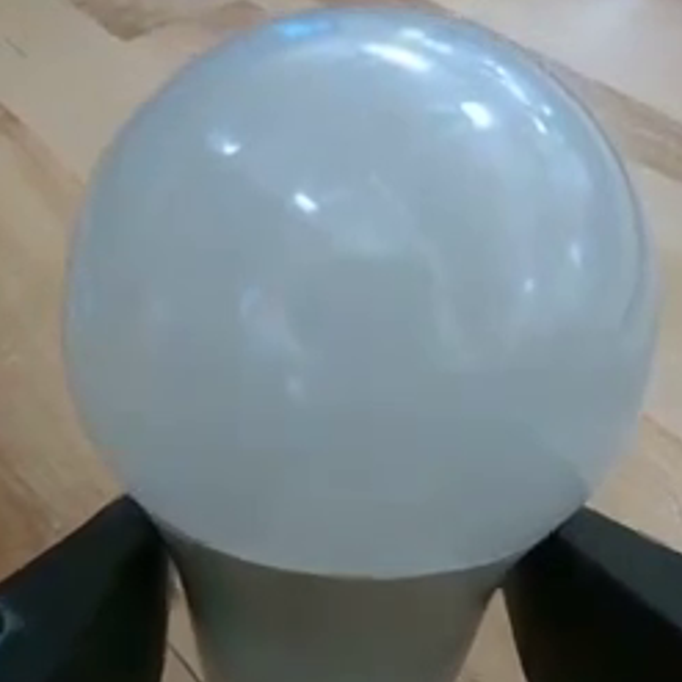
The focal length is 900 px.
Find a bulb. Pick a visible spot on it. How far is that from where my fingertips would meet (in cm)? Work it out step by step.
Where the fingertips would meet: at (369, 522), depth ≈ 10.9 cm
Bulb: at (368, 294), depth ≈ 6.7 cm
Ahead = object depth - fingertip depth = 6.7 - 10.9 = -4.2 cm
Right of the fingertips ≈ -0.4 cm
Down from the fingertips ≈ -2.4 cm
Distance = √(ahead² + right² + down²) = √((-4.2)² + (-0.4)² + (-2.4)²) = 4.9 cm
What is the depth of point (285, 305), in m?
0.067
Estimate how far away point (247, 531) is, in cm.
7.2
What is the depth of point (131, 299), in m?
0.071
